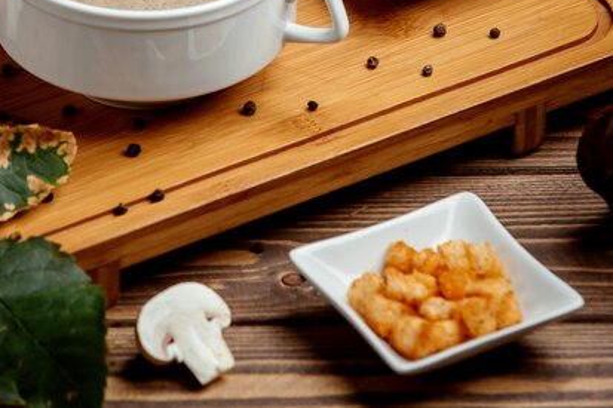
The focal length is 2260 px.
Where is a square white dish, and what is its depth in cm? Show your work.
Location: (432, 233)
Opposite edges: (290, 254), (581, 295)
Size in pixels = √((581 − 290)² + (295 − 254)²) = 294 px
True size ≈ 11.1 cm
Distance from the camera = focal length × true size / size in pixels = 2260 × 11.1 / 294 = 85.3 cm
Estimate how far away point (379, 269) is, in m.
0.85
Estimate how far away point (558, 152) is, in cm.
93.1
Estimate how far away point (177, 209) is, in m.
0.85
